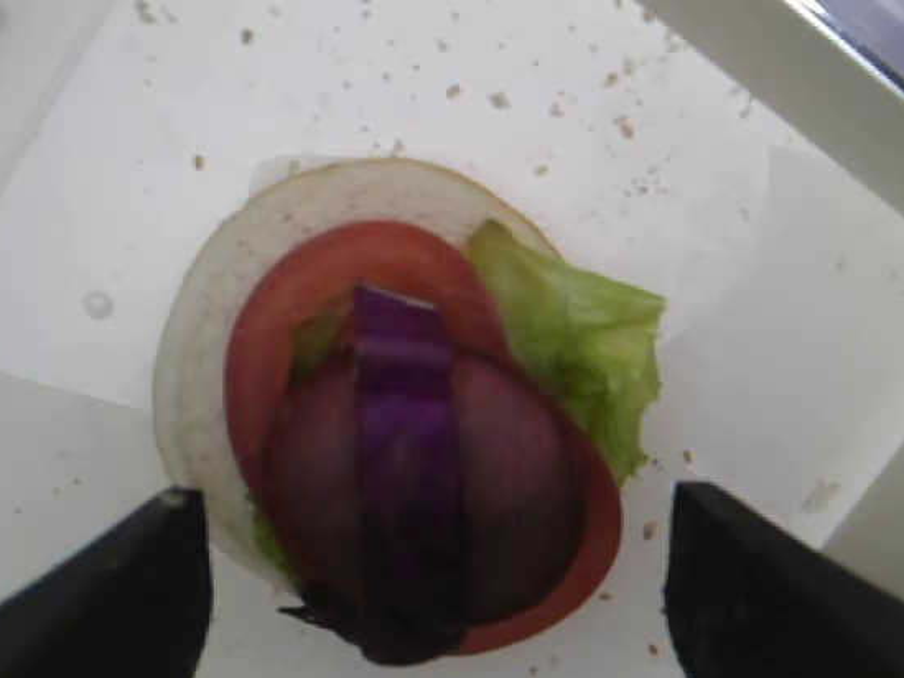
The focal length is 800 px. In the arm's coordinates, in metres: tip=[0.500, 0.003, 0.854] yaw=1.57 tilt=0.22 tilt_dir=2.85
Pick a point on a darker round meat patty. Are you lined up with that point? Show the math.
Darker round meat patty: at (517, 479)
Spot straight below the gripper: (435, 514)
Offset right in the image: about 0.014 m
Offset up in the image: about 0.004 m
Image right, in the arm's axes = (cos(yaw), sin(yaw)) = (cos(1.57), sin(1.57)) = (0.001, 1.000)
Image up, in the arm's axes = (-sin(yaw), cos(yaw)) = (-1.000, 0.001)
Move = offset right * image right + offset up * image up = 0.014 * (0.001, 1.000) + 0.004 * (-1.000, 0.001) = (-0.004, 0.014) m
New position = tip + move = (0.500, 0.003) + (-0.004, 0.014) = (0.496, 0.017) m
Distance to move = sqrt((-0.004)^2 + 0.014^2) = 0.015 m
Lined up (within 0.02 m)? 0.015 < 0.02, so yes
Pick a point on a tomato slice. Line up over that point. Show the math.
Tomato slice: at (302, 297)
Spot straight below the gripper: (435, 514)
Offset right in the image: about -0.023 m
Offset up in the image: about 0.035 m
Image right, in the arm's axes = (cos(yaw), sin(yaw)) = (cos(1.57), sin(1.57)) = (0.001, 1.000)
Image up, in the arm's axes = (-sin(yaw), cos(yaw)) = (-1.000, 0.001)
Move = offset right * image right + offset up * image up = -0.023 * (0.001, 1.000) + 0.035 * (-1.000, 0.001) = (-0.035, -0.023) m
New position = tip + move = (0.500, 0.003) + (-0.035, -0.023) = (0.465, -0.020) m
Distance to move = sqrt((-0.035)^2 + (-0.023)^2) = 0.042 m
Lined up before the move (within 0.02 m)? 0.042 >= 0.02, so no
